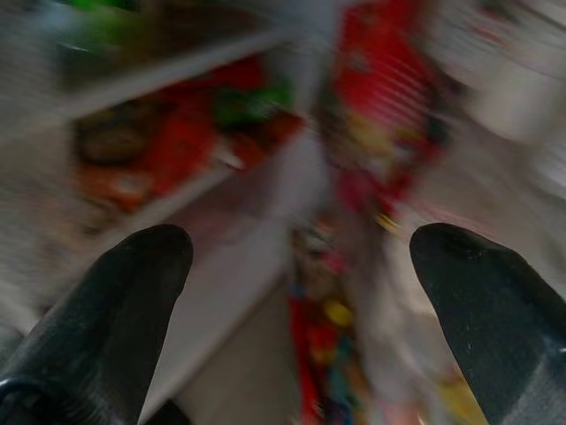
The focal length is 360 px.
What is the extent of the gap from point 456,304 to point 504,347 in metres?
0.015

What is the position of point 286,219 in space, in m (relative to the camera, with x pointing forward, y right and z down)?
(0.955, 0.007, 0.028)

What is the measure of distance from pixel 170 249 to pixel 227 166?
0.532m

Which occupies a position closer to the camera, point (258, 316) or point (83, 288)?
point (83, 288)

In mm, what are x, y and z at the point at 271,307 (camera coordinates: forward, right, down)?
(888, -31, 247)

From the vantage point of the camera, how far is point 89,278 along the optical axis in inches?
2.60

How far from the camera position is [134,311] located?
6.5cm

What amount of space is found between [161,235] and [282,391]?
2.703ft

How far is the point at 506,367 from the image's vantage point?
0.064 meters

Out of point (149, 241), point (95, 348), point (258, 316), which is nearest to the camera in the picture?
point (95, 348)

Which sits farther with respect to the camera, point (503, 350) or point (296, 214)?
point (296, 214)

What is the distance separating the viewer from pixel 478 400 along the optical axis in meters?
0.071

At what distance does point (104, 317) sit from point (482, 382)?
0.072m

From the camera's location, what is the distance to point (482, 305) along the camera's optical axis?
7.1cm

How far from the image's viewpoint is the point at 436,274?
0.286 feet

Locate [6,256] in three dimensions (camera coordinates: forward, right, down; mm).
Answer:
(245, -193, 33)

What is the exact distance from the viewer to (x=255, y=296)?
2.715 feet

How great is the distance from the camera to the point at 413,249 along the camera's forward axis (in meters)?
0.099

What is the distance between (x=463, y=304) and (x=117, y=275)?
0.071m

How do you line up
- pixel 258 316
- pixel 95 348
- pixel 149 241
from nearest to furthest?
pixel 95 348 → pixel 149 241 → pixel 258 316

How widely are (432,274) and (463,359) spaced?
0.020 meters

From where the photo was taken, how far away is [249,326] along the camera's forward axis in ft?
2.814

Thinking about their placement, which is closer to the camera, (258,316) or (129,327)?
(129,327)
